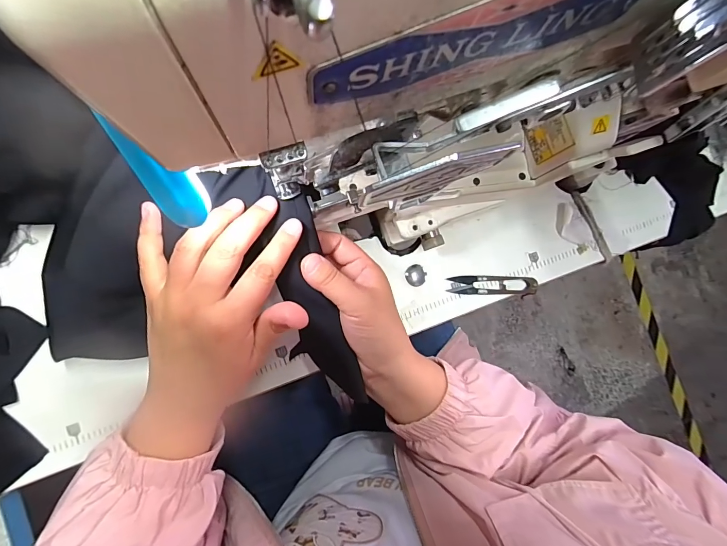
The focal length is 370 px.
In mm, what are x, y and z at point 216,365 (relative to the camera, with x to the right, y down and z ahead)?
(-95, 59, 240)

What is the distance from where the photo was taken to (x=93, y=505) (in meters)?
0.25

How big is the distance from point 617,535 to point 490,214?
0.988 ft

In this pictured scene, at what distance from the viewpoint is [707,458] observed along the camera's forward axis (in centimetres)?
143.5

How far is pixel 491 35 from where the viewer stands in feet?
0.34

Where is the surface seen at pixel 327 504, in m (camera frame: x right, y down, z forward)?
(-0.032, 0.206, 0.333)

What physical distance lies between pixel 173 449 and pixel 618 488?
320 mm

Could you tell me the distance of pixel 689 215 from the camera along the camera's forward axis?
480mm

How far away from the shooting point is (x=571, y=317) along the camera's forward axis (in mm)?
1375

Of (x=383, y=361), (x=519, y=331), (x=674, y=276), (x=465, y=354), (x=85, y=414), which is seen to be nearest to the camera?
(x=383, y=361)

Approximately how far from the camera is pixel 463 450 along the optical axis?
0.32 m

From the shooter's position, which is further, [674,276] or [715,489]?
[674,276]

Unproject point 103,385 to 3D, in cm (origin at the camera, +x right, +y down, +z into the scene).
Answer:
(-25.4, 11.0, 36.5)

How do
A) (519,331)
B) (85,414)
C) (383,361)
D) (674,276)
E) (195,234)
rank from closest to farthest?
(195,234), (383,361), (85,414), (519,331), (674,276)

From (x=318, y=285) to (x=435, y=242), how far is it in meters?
0.15

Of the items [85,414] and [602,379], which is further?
[602,379]

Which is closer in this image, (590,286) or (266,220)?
(266,220)

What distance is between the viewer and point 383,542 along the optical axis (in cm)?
28.3

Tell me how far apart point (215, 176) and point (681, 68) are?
0.25 m

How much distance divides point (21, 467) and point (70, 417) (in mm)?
53

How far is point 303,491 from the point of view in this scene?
1.439ft

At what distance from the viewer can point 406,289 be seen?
0.41m

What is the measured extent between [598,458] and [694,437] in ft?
5.32
